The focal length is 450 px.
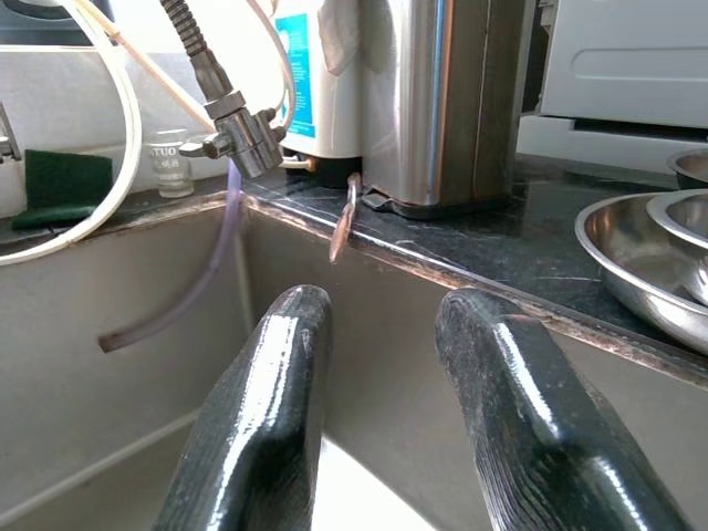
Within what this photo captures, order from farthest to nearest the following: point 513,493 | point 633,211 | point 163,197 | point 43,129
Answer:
point 163,197 → point 43,129 → point 633,211 → point 513,493

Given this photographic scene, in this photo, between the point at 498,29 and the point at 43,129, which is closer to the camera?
the point at 498,29

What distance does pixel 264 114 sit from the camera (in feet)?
1.005

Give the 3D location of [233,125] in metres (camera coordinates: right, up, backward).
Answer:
(-0.077, 0.086, -0.278)

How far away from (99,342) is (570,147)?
1.906ft

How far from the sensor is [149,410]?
43.7 cm

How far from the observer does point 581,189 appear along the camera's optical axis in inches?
16.71

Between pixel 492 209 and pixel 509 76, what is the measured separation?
0.103 metres

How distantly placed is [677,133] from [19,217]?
0.667 meters

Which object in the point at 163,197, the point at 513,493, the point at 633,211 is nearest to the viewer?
the point at 513,493

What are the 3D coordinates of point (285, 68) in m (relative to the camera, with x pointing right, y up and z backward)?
(-0.056, 0.152, -0.347)

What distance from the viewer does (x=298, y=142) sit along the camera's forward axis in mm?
447

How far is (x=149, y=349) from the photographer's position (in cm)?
42.0

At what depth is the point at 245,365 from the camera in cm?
6.7

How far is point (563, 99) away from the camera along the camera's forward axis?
1.888 ft

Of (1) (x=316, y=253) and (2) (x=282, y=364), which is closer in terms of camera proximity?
(2) (x=282, y=364)

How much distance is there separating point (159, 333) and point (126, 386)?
57 mm

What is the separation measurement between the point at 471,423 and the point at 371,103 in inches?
13.29

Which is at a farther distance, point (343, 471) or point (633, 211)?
point (343, 471)

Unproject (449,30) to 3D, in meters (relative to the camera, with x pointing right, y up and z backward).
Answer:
(0.064, 0.162, -0.309)

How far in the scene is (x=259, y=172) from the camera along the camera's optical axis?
0.300 meters

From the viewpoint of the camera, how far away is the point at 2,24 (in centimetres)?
36.7

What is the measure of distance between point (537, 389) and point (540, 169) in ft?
1.611
